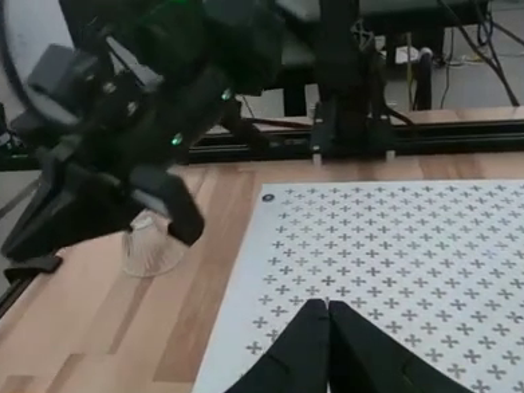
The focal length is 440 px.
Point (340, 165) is 0 cm above the tabletop.
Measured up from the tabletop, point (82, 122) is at 19 cm.
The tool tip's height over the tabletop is 21 cm.
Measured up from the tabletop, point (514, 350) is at 14 cm.
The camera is 29 cm above the tabletop.
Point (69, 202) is 15 cm above the tabletop.
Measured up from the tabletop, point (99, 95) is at 21 cm.
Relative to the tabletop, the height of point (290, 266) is 14 cm.
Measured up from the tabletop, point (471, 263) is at 14 cm.
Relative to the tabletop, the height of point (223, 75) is 19 cm.
